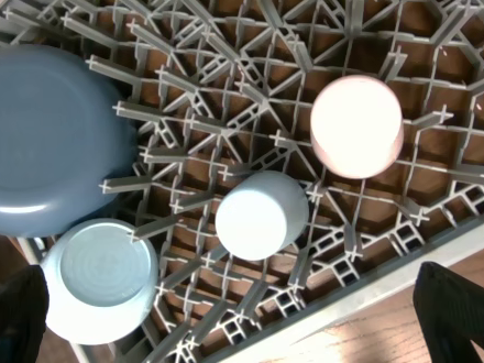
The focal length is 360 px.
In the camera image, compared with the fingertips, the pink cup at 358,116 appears higher.
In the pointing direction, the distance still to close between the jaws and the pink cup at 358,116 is 0.155 m.
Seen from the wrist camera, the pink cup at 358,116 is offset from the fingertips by 0.081 m to the right.
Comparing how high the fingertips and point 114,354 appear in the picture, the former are higher.
